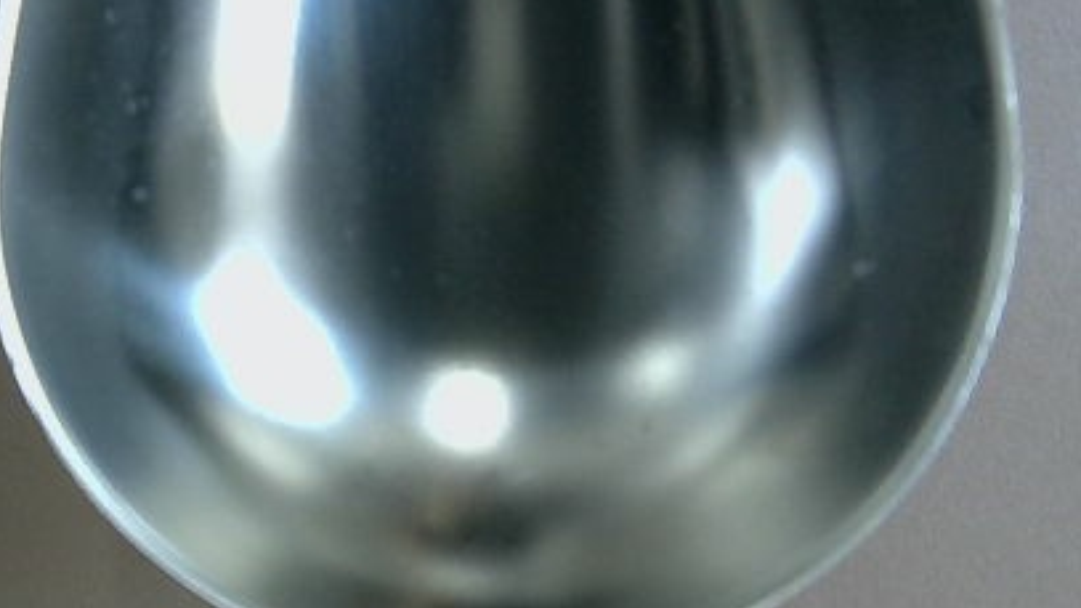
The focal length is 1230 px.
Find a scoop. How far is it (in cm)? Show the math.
Location: (503, 197)
Edges: (54, 442), (938, 442)
Size in the image = 938 - 54 = 884 px
Physical size: about 9.1 cm
Depth = focal length * physical size / size in the image = 1230 * 9.1 / 884 = 12.7 cm
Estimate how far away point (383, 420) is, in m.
0.134
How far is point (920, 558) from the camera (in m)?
0.203
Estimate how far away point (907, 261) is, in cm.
13.4
